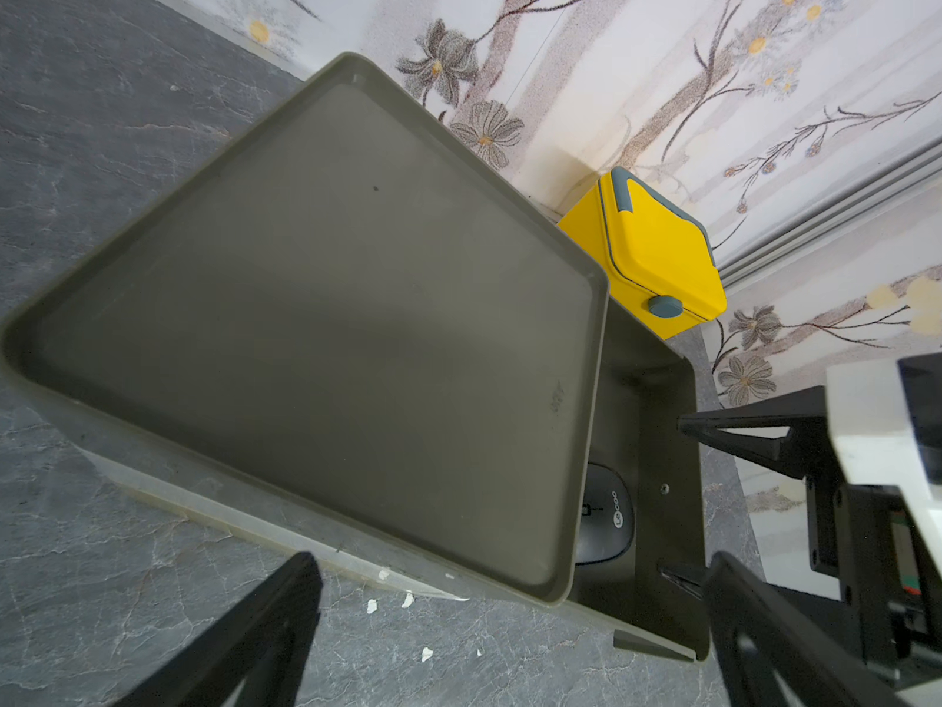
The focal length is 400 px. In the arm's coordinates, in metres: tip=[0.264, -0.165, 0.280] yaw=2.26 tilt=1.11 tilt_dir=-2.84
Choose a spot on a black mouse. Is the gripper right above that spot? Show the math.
Black mouse: at (606, 504)
Spot straight below the gripper: (402, 576)
Offset right in the picture: about 0.141 m
Offset up in the picture: about 0.038 m
Picture right, in the arm's axes = (cos(yaw), sin(yaw)) = (cos(2.26), sin(2.26)) = (-0.636, 0.772)
Picture up, in the arm's axes = (-sin(yaw), cos(yaw)) = (-0.772, -0.636)
Move = offset right * picture right + offset up * picture up = 0.141 * (-0.636, 0.772) + 0.038 * (-0.772, -0.636) = (-0.119, 0.085) m
Goal = tip + move = (0.264, -0.165) + (-0.119, 0.085) = (0.145, -0.080) m
Length of the move = sqrt((-0.119)^2 + 0.085^2) = 0.146 m
Lined up (within 0.02 m)? 0.146 >= 0.02, so no
